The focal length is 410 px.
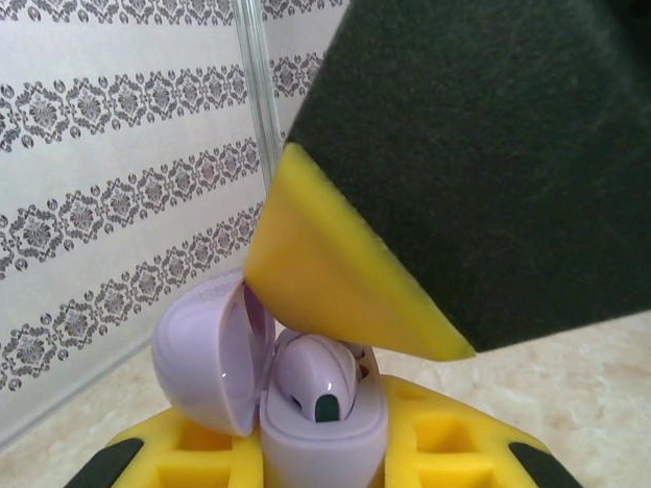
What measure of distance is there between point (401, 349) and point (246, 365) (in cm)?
2.5

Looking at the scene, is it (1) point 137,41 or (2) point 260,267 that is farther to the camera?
(1) point 137,41

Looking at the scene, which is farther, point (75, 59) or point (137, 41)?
point (137, 41)

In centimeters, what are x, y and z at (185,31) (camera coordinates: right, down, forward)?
(-22.5, -34.1, 65.4)

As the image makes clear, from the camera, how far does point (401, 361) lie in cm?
50.8

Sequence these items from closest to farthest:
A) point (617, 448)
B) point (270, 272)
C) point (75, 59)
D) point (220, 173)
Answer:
point (270, 272) < point (617, 448) < point (75, 59) < point (220, 173)

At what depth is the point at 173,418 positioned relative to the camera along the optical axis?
2.58 inches

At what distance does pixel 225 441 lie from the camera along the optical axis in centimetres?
6.4

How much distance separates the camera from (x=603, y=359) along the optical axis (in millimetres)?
469

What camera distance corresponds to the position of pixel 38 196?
492 mm

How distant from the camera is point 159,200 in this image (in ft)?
2.110

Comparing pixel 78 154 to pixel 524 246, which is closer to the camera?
pixel 524 246

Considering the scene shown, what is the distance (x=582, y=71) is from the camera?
3.9cm

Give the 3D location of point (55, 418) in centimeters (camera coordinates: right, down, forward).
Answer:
(-32.5, 21.1, 48.4)

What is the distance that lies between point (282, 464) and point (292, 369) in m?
0.013

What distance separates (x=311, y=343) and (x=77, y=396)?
0.606 metres

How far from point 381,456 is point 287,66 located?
2.605 ft

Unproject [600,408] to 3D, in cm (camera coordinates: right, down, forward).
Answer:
(27.5, 16.4, 40.6)

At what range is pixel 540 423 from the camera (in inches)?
15.66

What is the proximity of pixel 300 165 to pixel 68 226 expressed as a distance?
0.584 metres

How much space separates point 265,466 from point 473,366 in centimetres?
47.7

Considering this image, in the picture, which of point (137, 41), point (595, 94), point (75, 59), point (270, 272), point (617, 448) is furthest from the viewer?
point (137, 41)

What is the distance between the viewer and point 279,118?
81.6 cm
